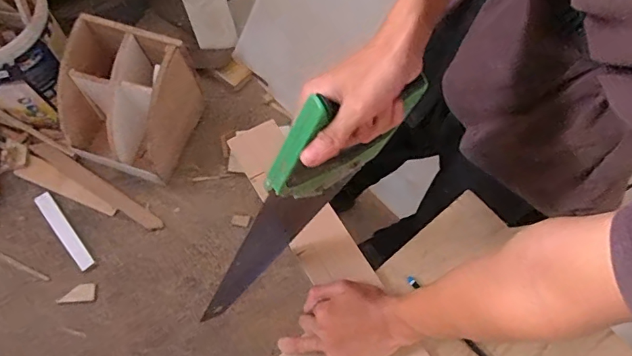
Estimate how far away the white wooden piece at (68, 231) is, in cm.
135.0
